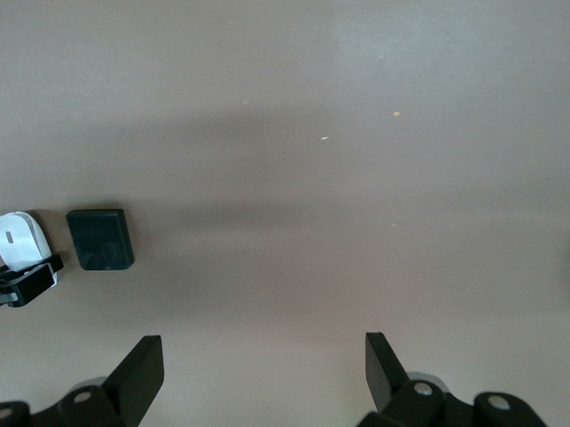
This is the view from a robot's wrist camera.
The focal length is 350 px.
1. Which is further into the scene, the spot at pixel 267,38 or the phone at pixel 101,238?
My answer is the phone at pixel 101,238.
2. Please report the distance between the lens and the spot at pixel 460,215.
The depth is 412 mm.
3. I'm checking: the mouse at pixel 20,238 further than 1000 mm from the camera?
no
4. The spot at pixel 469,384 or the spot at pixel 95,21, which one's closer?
The spot at pixel 95,21 is in front.
